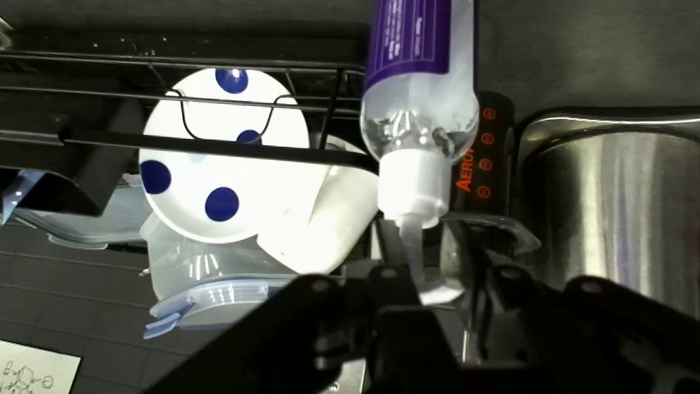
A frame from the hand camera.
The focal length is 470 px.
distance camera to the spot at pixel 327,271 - 37.7 centimetres
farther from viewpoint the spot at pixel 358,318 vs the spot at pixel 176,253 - the spot at pixel 176,253
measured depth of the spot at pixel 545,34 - 32.8 centimetres
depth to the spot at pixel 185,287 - 40.7 centimetres
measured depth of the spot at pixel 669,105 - 37.5 centimetres
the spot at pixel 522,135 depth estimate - 42.3 centimetres
